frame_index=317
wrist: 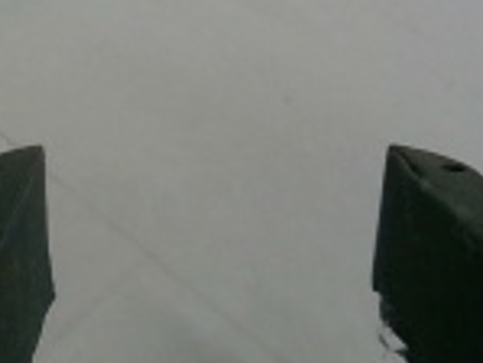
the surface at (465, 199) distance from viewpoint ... 3.5 in
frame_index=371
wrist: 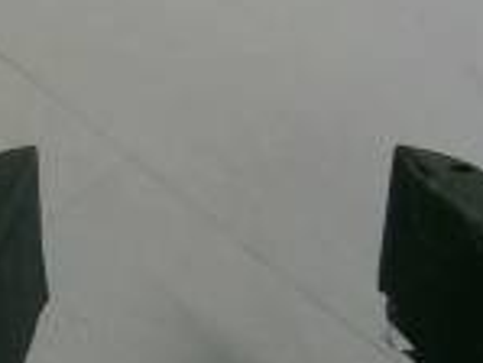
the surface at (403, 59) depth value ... 7.9 in
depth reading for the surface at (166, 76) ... 7.4 in
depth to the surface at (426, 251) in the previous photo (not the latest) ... 3.6 in
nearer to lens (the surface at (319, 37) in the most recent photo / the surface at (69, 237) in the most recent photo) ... the surface at (69, 237) in the most recent photo
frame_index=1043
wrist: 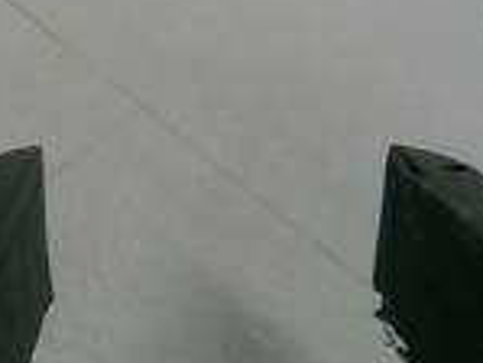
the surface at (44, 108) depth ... 6.3 in
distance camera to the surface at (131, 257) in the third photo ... 5.6 in
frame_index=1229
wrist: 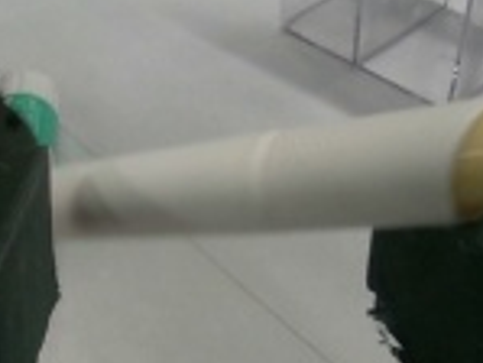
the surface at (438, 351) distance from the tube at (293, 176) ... 1.1 in
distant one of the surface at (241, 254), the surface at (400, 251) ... the surface at (241, 254)
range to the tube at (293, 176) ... 3.9 in
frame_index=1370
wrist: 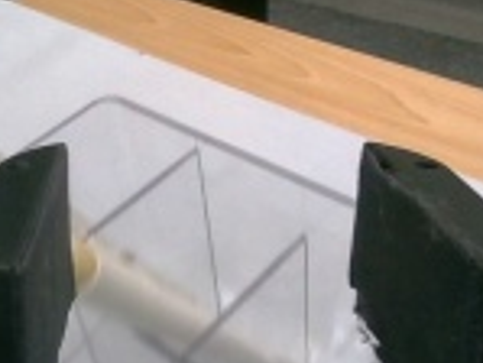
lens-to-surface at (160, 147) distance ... 9.3 in
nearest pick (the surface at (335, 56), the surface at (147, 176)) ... the surface at (147, 176)
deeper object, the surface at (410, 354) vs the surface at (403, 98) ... the surface at (403, 98)
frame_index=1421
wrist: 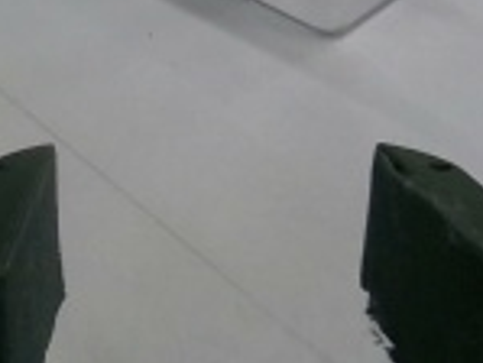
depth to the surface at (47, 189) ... 3.6 in
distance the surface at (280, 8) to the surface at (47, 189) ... 7.9 in
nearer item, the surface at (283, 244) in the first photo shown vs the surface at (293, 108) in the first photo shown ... the surface at (283, 244) in the first photo shown
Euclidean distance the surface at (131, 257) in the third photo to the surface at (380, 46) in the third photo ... 3.4 in
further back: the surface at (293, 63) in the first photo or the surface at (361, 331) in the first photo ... the surface at (293, 63) in the first photo
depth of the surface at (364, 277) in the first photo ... 6.4 in
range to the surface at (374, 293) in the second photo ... 6.1 in
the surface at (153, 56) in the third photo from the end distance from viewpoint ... 11.5 in
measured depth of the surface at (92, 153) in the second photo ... 6.6 in
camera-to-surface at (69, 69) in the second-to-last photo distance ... 18.0 in
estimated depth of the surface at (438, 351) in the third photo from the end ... 3.5 in
